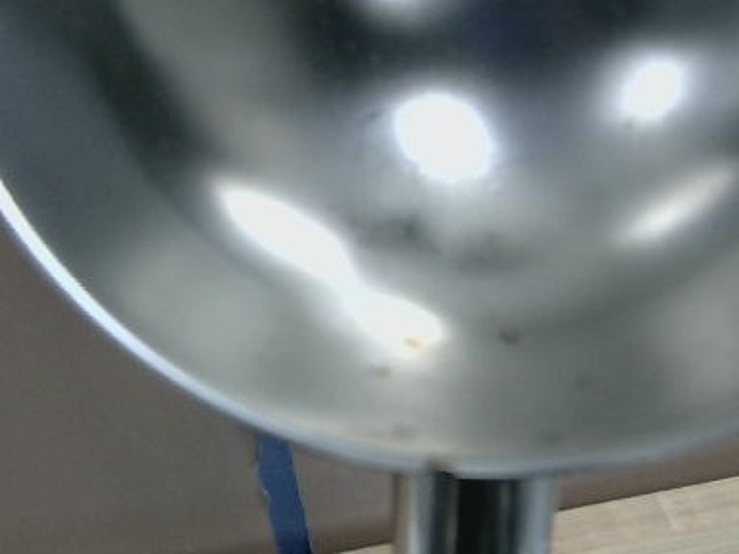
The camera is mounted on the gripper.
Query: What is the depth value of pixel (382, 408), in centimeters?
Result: ~10.6 centimeters
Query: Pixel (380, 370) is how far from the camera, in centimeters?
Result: ~11.4 centimeters
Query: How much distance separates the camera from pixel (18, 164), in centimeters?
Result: ~10.5 centimeters
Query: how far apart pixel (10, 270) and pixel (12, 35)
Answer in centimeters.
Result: ~10.4 centimeters
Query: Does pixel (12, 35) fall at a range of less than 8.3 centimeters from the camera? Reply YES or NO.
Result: NO
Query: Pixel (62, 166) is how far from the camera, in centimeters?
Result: ~11.0 centimeters
